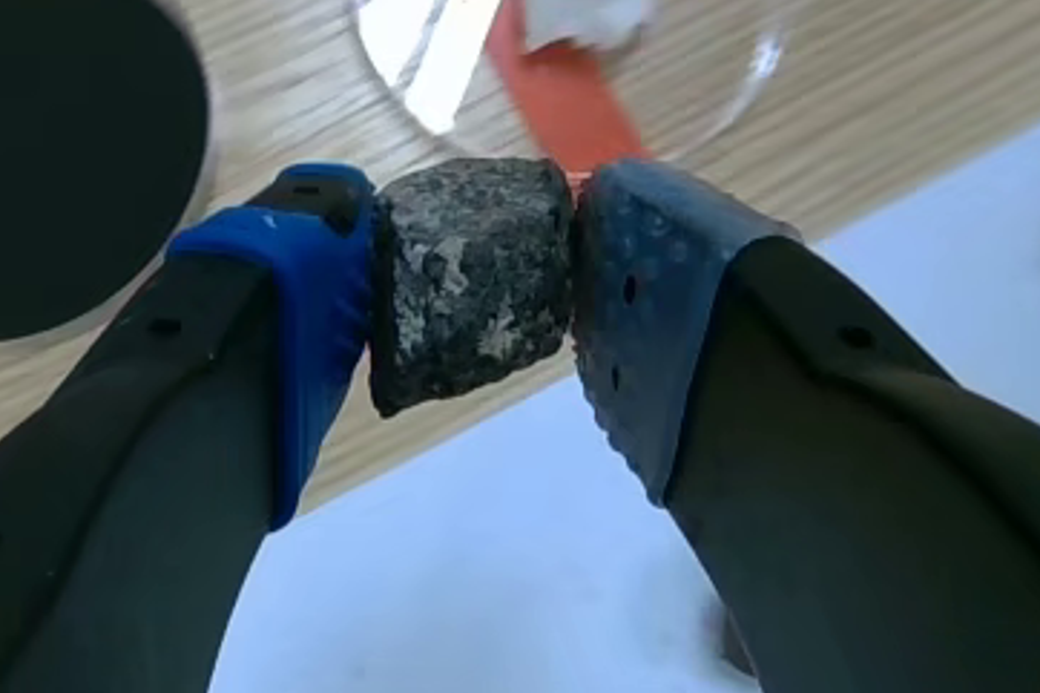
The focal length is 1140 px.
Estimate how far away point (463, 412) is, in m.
0.220
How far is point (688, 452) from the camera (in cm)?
12.3
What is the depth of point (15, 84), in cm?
23.1
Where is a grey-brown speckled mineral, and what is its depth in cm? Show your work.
Position in the image: (466, 257)
Opposite edges: (472, 159), (472, 389)
Apparent size = 389 - 159 = 230 px
True size: about 2.9 cm
Distance from the camera = focal length * true size / apparent size = 1140 * 2.9 / 230 = 14.4 cm
